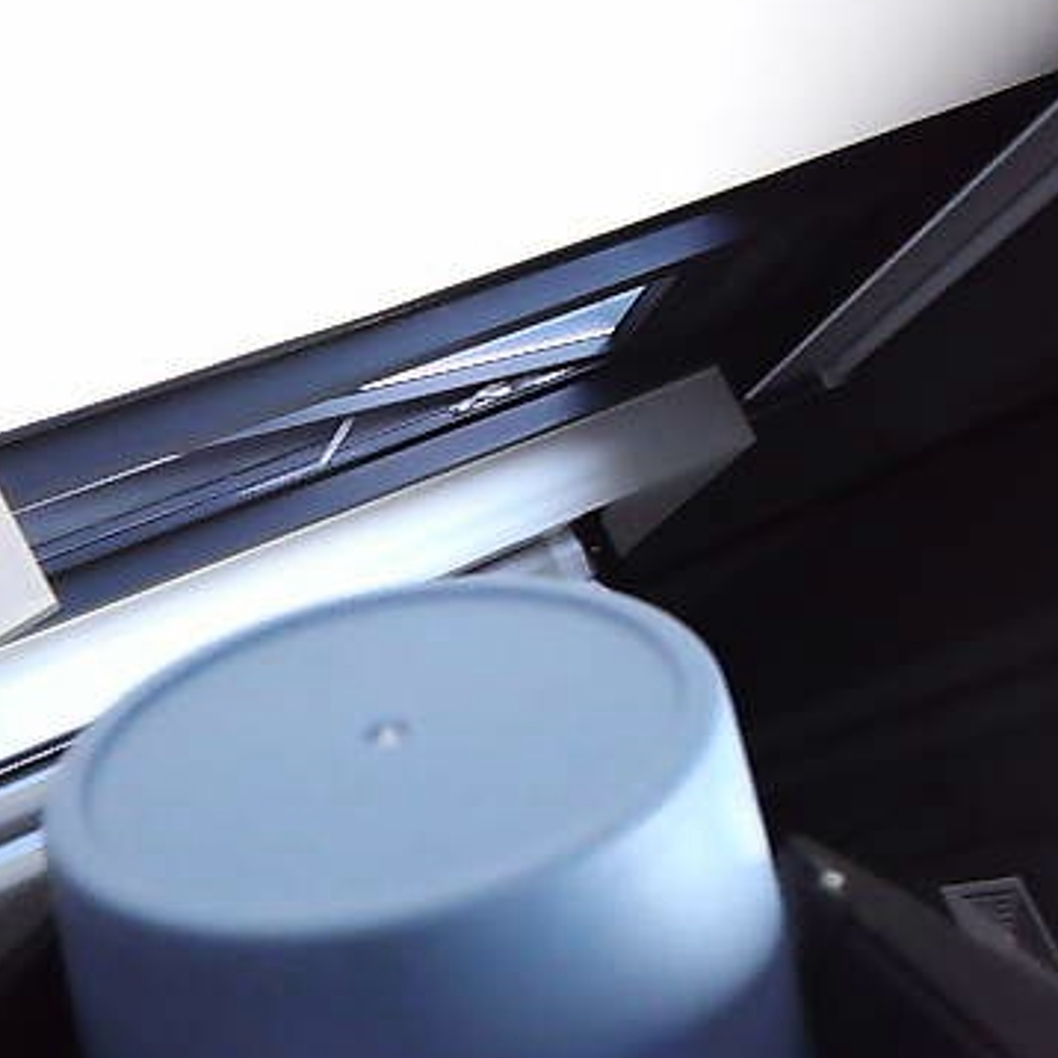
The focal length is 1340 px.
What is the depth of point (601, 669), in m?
0.110
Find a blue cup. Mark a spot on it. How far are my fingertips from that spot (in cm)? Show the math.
Where the fingertips would meet: pixel (446, 890), depth ≈ 13.3 cm
Blue cup: pixel (429, 882), depth ≈ 9.0 cm
Ahead = object depth − fingertip depth = 9.0 − 13.3 = -4.3 cm
Right of the fingertips ≈ -0.1 cm
Down from the fingertips ≈ -0.9 cm
Distance = √(ahead² + right² + down²) = √((-4.3)² + (-0.1)² + (-0.9)²) = 4.4 cm
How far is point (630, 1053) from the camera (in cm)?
9.2
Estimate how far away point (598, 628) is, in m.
0.115
